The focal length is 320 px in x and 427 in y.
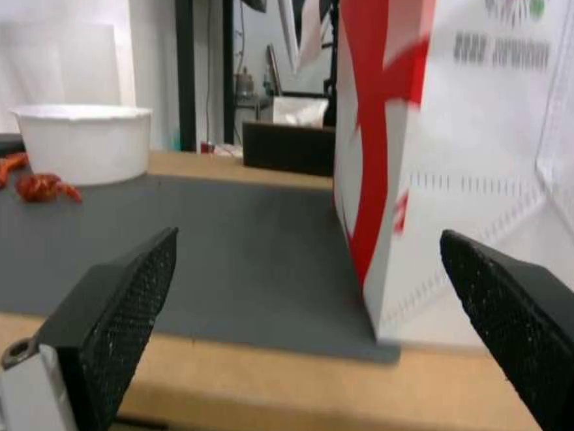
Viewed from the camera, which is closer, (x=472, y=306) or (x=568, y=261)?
(x=472, y=306)

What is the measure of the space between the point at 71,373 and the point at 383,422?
0.497 feet

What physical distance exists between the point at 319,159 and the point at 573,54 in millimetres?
501

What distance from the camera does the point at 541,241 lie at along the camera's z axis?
19.7cm

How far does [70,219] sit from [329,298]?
354 mm

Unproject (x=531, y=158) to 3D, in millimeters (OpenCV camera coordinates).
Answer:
(144, -25, 188)

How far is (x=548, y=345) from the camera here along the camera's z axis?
7.3cm

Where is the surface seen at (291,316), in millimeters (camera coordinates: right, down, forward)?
(4, 61, 252)

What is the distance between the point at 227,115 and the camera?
1456mm

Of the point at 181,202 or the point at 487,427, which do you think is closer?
the point at 487,427

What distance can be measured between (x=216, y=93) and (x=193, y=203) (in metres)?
0.911

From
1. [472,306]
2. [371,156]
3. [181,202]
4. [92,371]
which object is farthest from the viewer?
[181,202]

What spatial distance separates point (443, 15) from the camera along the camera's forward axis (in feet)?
0.573

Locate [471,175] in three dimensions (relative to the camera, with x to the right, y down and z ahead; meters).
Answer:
(0.111, -0.018, 0.192)

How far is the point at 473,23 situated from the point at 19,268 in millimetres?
403

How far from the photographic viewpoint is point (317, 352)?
216mm

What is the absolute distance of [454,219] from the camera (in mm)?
197

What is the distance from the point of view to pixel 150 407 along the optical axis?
18.4cm

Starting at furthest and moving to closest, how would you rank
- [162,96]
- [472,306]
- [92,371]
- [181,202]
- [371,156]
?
[162,96]
[181,202]
[371,156]
[472,306]
[92,371]

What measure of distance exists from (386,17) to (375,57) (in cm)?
2.2

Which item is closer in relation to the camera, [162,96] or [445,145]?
[445,145]

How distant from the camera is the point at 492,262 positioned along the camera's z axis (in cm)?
9.4

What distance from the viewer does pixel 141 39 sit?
0.839 meters
